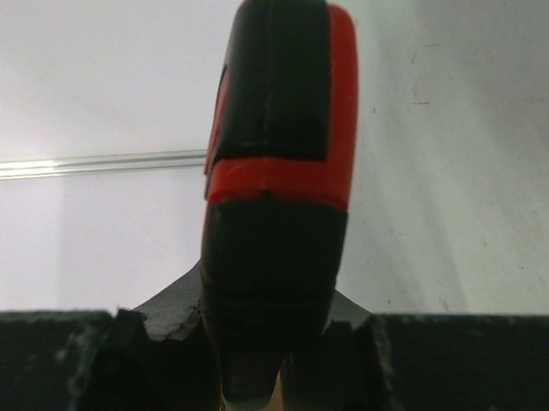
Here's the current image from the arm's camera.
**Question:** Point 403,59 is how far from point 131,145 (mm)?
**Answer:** Roughly 674 millimeters.

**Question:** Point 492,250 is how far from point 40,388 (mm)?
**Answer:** Roughly 171 millimeters.

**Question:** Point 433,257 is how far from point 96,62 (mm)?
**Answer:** Roughly 526 millimeters.

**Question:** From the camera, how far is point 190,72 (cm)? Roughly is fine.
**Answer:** About 57 centimeters.

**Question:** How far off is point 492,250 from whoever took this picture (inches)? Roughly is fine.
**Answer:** It's roughly 6 inches from the lens.

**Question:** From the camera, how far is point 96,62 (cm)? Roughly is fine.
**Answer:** Depth: 52 centimeters.

